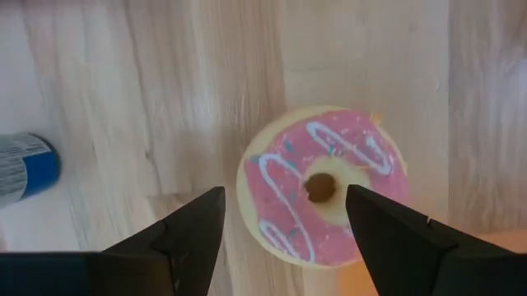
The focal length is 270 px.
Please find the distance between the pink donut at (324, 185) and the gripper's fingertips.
Measured at the fingertips, my distance to the pink donut at (324, 185) is 2.4 cm.
